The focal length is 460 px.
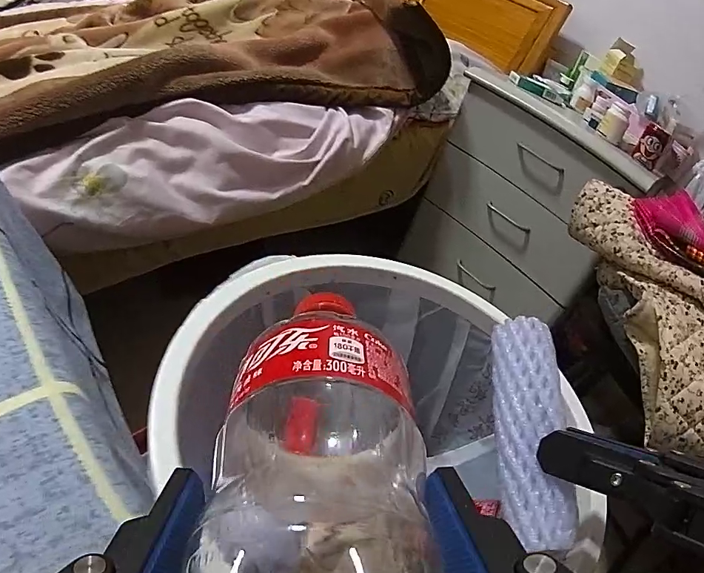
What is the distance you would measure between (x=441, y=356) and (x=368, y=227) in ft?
2.515

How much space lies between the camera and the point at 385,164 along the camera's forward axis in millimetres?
816

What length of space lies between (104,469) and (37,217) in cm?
36.7

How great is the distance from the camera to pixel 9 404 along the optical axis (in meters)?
0.151

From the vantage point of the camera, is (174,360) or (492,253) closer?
(174,360)

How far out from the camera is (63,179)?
41.6cm

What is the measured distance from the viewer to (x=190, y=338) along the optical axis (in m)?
0.204

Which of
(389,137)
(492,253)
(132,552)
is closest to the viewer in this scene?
(132,552)

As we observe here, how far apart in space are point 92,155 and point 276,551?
51.1 cm

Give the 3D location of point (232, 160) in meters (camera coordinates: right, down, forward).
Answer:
(-0.148, -0.165, 0.556)

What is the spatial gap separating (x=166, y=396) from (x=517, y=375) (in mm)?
156

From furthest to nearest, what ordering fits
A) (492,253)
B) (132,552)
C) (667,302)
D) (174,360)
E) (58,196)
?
(492,253) → (667,302) → (58,196) → (174,360) → (132,552)

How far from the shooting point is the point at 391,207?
1.015m

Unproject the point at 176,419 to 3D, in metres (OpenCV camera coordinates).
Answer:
(-0.071, 0.053, 0.170)

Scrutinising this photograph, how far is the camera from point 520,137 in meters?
0.764

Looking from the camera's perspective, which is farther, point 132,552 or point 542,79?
point 542,79

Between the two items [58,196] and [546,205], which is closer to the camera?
[58,196]

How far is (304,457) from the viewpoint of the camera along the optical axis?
9.6 cm

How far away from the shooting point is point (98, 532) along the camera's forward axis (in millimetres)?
128

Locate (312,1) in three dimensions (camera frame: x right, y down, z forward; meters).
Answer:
(-0.069, -0.614, 0.833)

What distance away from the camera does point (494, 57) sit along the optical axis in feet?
3.515

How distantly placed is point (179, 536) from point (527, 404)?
156mm

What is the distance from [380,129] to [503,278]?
1.236ft
